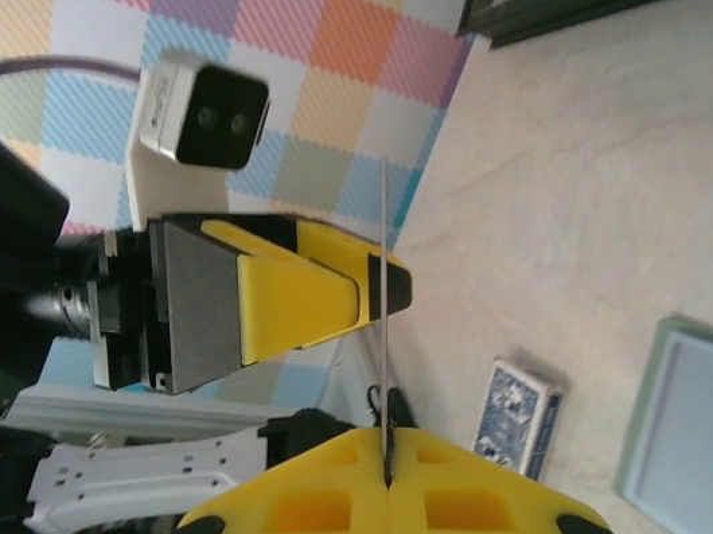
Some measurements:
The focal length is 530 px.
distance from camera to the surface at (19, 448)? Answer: 45.5 centimeters
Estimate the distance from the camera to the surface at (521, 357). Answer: 40.4 centimeters
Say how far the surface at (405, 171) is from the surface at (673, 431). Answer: 50.3 centimeters
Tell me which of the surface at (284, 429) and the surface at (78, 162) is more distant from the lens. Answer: The surface at (78, 162)
